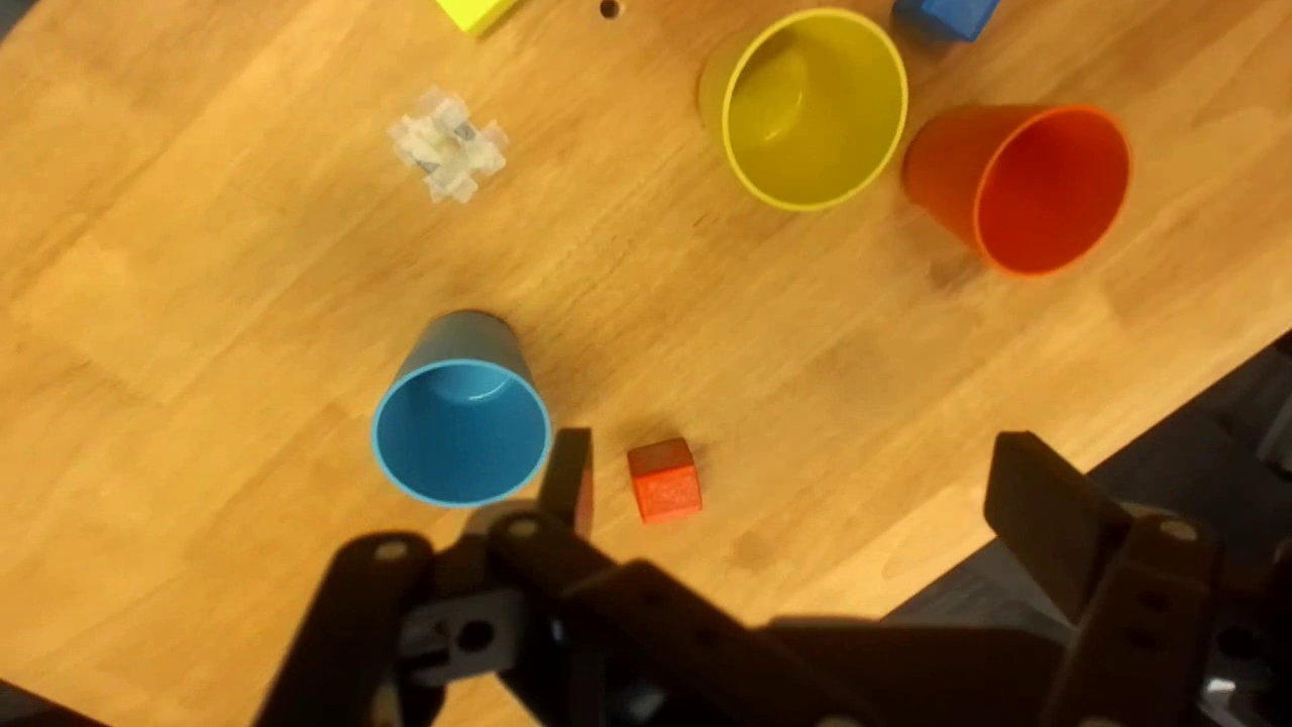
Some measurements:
<question>Is the breadth of the red block smaller than 85 mm? Yes or no?</question>
<answer>yes</answer>
<question>How far is the orange cup at column 1053, row 191 to the blue cup at column 460, row 435? No need to be exact.</question>
<answer>~327 mm</answer>
<question>farther from camera: the yellow cup at column 806, row 115 or the red block?</question>
<answer>the red block</answer>
